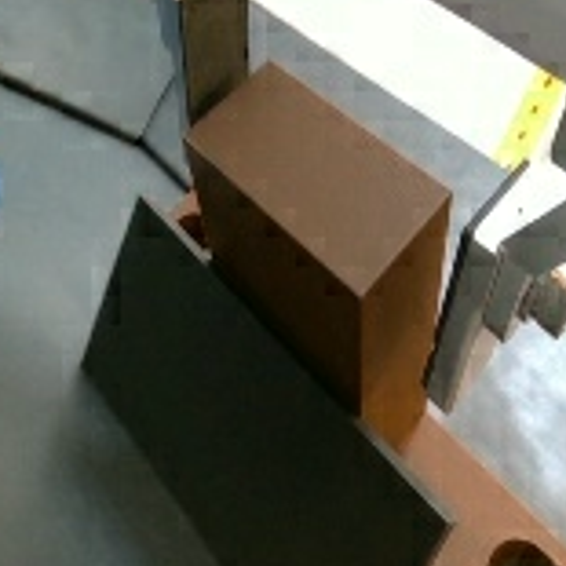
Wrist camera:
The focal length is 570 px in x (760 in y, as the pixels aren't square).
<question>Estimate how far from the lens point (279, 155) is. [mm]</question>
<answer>Around 138mm.</answer>
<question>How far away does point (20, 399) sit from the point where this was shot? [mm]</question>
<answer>Around 160mm.</answer>
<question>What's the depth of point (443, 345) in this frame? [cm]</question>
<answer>Approximately 11.4cm.</answer>
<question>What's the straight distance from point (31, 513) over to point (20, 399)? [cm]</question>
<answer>Around 3.7cm.</answer>
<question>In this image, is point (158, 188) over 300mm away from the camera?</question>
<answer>yes</answer>
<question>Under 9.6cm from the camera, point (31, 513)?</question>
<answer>no</answer>
